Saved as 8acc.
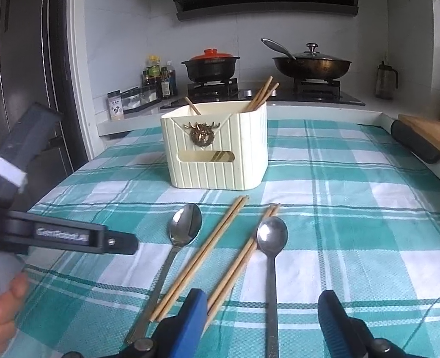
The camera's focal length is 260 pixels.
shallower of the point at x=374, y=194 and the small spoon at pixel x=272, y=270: the small spoon at pixel x=272, y=270
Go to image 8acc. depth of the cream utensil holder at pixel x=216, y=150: 40 cm
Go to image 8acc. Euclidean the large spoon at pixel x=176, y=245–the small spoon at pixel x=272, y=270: 12 cm
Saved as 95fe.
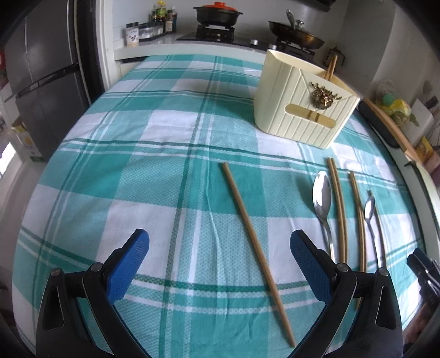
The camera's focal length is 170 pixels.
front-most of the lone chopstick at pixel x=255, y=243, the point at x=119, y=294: the point at x=119, y=294
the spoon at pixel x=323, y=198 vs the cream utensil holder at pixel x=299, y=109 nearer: the spoon
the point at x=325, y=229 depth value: 18 cm
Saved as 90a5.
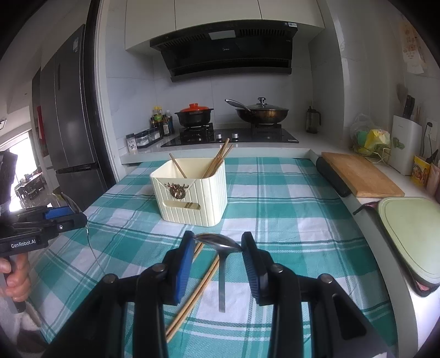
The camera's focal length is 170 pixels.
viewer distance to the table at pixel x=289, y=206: 42 cm
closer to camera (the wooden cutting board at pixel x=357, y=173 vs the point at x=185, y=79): the wooden cutting board at pixel x=357, y=173
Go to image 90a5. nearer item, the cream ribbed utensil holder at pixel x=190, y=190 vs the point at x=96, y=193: the cream ribbed utensil holder at pixel x=190, y=190
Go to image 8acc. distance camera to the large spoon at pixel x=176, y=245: 31 cm
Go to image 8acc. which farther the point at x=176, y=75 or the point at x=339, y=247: the point at x=176, y=75
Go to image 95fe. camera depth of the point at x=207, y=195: 19 cm
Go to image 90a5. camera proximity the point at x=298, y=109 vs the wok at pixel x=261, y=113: the wok at pixel x=261, y=113
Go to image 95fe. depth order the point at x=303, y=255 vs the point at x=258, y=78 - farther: the point at x=258, y=78
